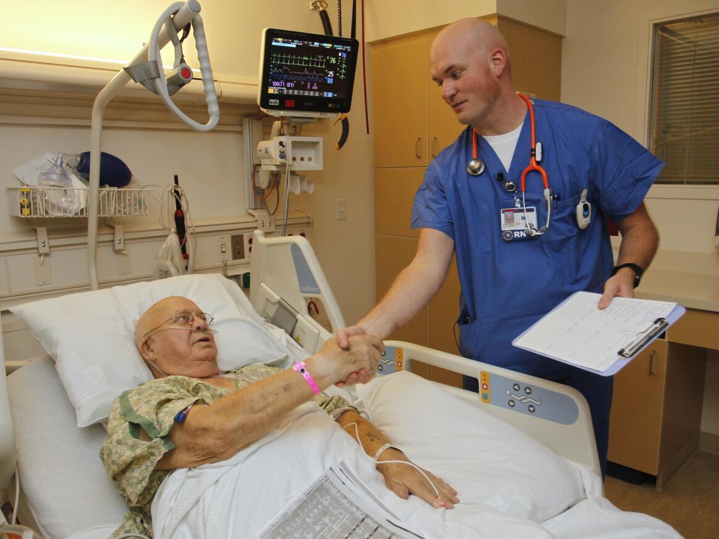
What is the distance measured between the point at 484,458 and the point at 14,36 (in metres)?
2.07

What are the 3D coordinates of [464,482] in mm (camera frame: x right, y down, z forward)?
(235, 476, 1332)

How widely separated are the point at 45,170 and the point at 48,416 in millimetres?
920

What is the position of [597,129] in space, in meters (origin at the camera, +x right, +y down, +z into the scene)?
(0.65, -0.39, 1.64)

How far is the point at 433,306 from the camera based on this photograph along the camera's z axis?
3.25 m

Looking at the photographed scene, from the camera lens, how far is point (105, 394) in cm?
156

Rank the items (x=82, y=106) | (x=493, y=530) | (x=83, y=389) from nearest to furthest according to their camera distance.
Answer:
(x=493, y=530)
(x=83, y=389)
(x=82, y=106)

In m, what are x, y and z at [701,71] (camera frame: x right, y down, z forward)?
(1.62, -0.94, 2.83)

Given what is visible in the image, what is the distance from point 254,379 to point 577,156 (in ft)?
3.66

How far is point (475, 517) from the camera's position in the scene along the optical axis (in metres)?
1.14

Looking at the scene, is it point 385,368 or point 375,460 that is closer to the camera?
point 375,460

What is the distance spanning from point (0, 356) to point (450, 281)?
226 centimetres

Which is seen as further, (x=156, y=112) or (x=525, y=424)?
(x=156, y=112)

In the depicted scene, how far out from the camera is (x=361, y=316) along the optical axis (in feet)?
11.4

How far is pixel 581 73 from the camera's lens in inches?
126

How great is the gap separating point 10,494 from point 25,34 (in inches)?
61.2

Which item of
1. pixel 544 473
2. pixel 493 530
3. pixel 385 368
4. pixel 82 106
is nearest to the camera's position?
pixel 493 530

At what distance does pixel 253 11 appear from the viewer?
2777mm

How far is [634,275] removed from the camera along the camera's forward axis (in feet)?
4.98

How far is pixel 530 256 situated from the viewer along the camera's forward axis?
1.64m

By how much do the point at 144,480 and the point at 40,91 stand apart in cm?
145

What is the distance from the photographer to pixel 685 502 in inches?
98.9

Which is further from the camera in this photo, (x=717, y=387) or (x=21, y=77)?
(x=717, y=387)
